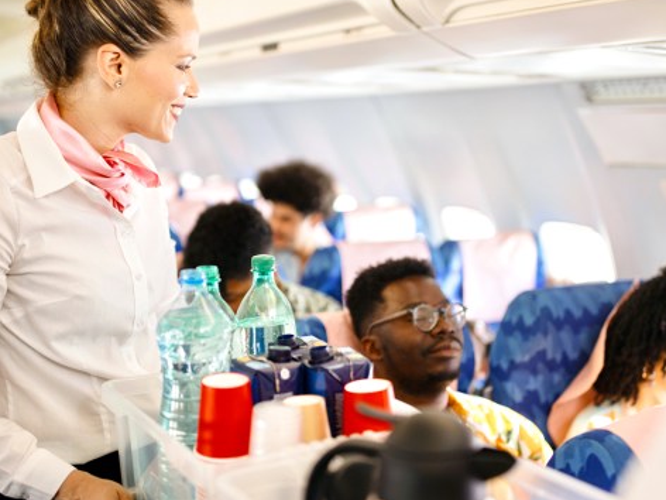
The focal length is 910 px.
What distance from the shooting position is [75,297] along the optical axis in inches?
63.5

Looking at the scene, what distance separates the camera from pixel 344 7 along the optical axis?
9.22 ft

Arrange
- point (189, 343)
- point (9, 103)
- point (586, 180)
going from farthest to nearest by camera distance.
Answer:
point (9, 103) > point (586, 180) > point (189, 343)

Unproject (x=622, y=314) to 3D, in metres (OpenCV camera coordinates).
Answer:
(0.90, 0.20, 2.81)

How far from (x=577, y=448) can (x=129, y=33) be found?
101cm

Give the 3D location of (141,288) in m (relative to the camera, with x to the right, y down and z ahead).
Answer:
(-0.35, 0.07, 1.70)

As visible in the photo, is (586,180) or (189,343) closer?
(189,343)

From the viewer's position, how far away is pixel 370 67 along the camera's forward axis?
139 inches

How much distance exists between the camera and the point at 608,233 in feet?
15.2

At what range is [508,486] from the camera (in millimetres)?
1127

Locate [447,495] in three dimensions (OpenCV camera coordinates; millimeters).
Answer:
(107, 227, 844)

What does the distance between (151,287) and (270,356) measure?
0.51 metres

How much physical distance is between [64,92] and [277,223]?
10.6ft

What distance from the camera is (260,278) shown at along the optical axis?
166cm

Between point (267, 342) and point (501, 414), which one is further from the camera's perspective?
point (501, 414)

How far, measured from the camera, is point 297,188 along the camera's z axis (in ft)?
15.9

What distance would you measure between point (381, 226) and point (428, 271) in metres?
3.19

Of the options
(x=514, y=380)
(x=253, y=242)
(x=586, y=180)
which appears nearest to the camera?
(x=514, y=380)

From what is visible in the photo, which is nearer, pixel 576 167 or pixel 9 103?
pixel 576 167

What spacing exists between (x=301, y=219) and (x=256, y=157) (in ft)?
15.9

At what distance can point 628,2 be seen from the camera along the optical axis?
6.33ft

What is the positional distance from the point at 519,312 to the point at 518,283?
1994 mm

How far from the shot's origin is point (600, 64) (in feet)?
10.1
